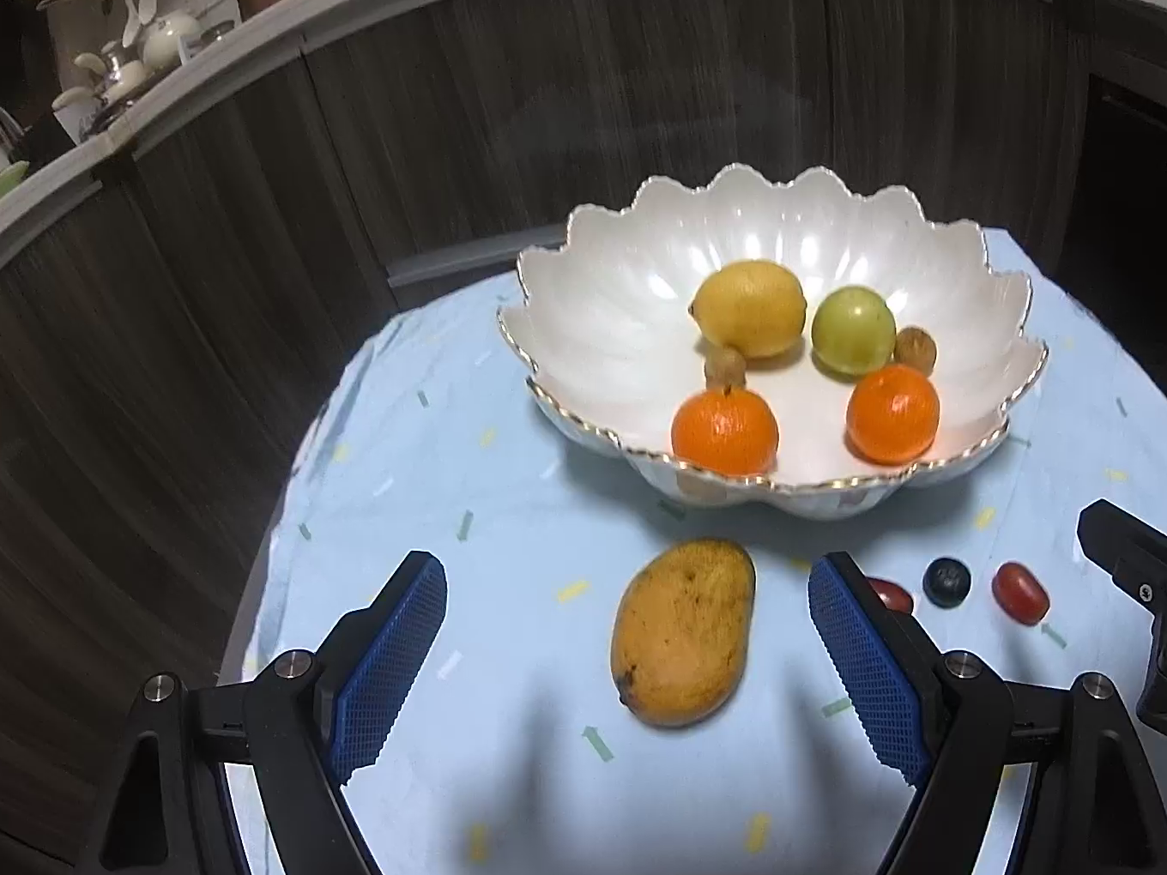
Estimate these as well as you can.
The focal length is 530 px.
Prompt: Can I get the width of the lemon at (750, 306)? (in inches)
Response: For the lemon at (750, 306), the width is 2.3 inches.

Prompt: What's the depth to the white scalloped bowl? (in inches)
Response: The camera sees the white scalloped bowl at a depth of 12.4 inches.

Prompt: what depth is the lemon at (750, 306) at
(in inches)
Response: In this image, the depth of the lemon at (750, 306) is roughly 10.4 inches.

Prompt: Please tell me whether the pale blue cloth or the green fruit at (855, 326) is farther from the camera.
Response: Of the pale blue cloth and the green fruit at (855, 326), the camera is farther from the green fruit.

